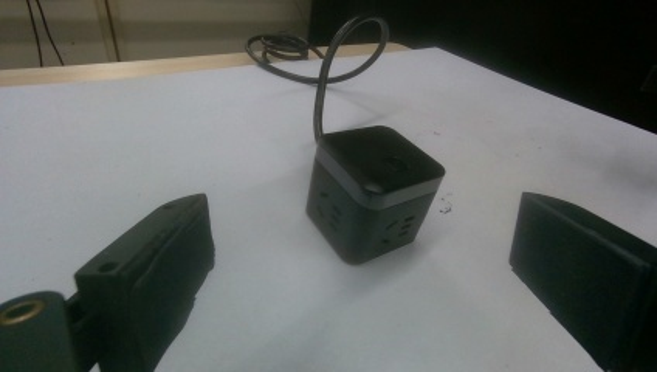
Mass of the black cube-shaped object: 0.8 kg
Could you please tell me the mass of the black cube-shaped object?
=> 0.8 kg
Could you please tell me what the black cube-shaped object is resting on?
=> A white surface
Of point (383,129) and the cube @ (372,191), which has the smaller depth?
=> cube @ (372,191)
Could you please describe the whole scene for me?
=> A black cube-shaped power strip with a grey band and socket openings on its sides sits on a white surface, with its dark cable looping up and back behind it. Two dark gripper fingers reach in from the left and right edges. The background has a pale wooden edge and wall at the upper left and a very dark area at the upper right.
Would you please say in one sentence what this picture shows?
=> The picture shows a black cube-shaped power strip with a cable on a white surface, between two dark gripper fingers.
